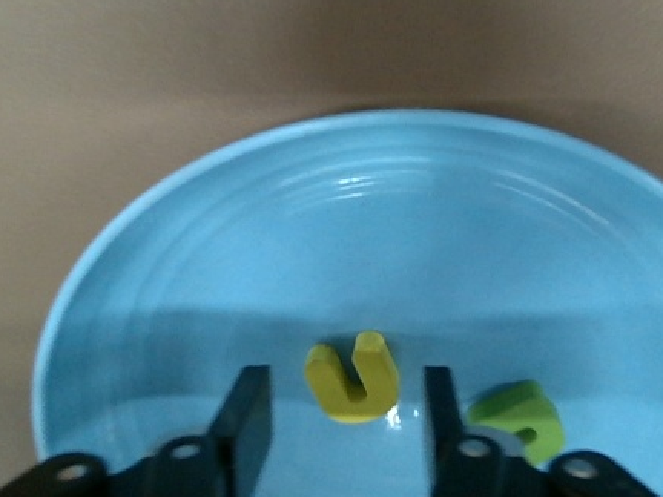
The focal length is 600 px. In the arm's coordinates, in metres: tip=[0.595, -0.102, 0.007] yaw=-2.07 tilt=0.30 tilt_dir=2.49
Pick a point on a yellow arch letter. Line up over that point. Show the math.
Yellow arch letter: at (350, 379)
Where the gripper would land: (345, 396)
Offset right in the image ≈ 0.001 m
Offset up in the image ≈ 0.000 m
Image right, in the arm's axes = (cos(yaw), sin(yaw)) = (cos(-2.07), sin(-2.07)) = (-0.479, -0.878)
Image up, in the arm's axes = (-sin(yaw), cos(yaw)) = (0.878, -0.479)
Move = offset right × image right + offset up × image up = 0.001 × (-0.479, -0.878) + 0.000 × (0.878, -0.479) = (0.000, -0.001) m
Target = tip + move = (0.595, -0.102) + (0.000, -0.001) = (0.595, -0.103) m
Length of the move = √(0.000² + (-0.001)²) = 0.001 m
Lined up before the move (within 0.02 m)? 0.001 < 0.02, so yes
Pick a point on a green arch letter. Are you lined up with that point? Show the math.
Green arch letter: at (530, 418)
Where the gripper would land: (345, 396)
Offset right in the image ≈ 0.052 m
Offset up in the image ≈ -0.008 m
Image right, in the arm's axes = (cos(yaw), sin(yaw)) = (cos(-2.07), sin(-2.07)) = (-0.479, -0.878)
Image up, in the arm's axes = (-sin(yaw), cos(yaw)) = (0.878, -0.479)
Move = offset right × image right + offset up × image up = 0.052 × (-0.479, -0.878) + (-0.008) × (0.878, -0.479) = (-0.032, -0.042) m
Target = tip + move = (0.595, -0.102) + (-0.032, -0.042) = (0.563, -0.144) m
Length of the move = √((-0.032)² + (-0.042)²) = 0.053 m
Lined up (within 0.02 m)? 0.053 ≥ 0.02, so no
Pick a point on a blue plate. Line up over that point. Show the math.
Blue plate: at (424, 215)
Where the gripper would land: (345, 396)
Offset right in the image ≈ 0.022 m
Offset up in the image ≈ 0.052 m
Image right, in the arm's axes = (cos(yaw), sin(yaw)) = (cos(-2.07), sin(-2.07)) = (-0.479, -0.878)
Image up, in the arm's axes = (-sin(yaw), cos(yaw)) = (0.878, -0.479)
Move = offset right × image right + offset up × image up = 0.022 × (-0.479, -0.878) + 0.052 × (0.878, -0.479) = (0.035, -0.044) m
Target = tip + move = (0.595, -0.102) + (0.035, -0.044) = (0.630, -0.146) m
Length of the move = √(0.035² + (-0.044)²) = 0.056 m
Lined up before the move (within 0.02 m)? 0.056 ≥ 0.02, so no
